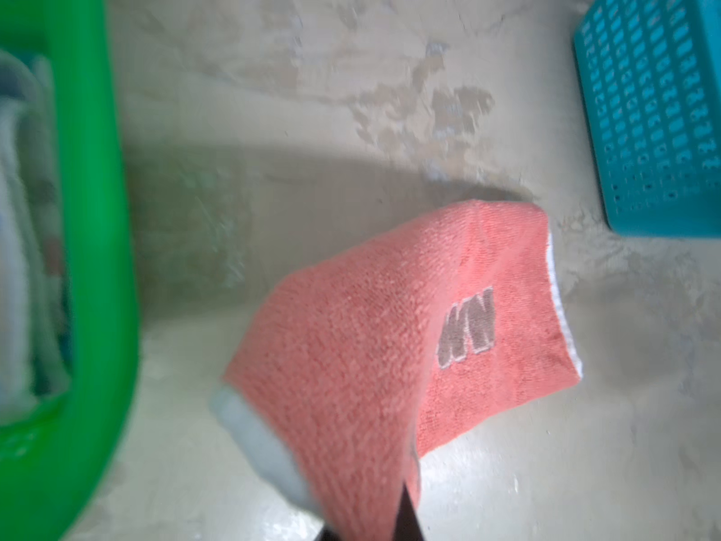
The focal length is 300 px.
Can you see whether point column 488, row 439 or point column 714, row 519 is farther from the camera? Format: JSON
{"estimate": "point column 714, row 519"}
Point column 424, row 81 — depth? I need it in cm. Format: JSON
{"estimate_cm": 23.8}
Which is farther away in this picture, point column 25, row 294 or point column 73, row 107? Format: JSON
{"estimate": "point column 25, row 294"}
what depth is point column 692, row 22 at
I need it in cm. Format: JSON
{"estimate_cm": 17.1}
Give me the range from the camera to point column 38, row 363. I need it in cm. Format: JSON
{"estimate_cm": 12.9}
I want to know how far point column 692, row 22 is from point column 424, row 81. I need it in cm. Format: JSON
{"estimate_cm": 16.4}
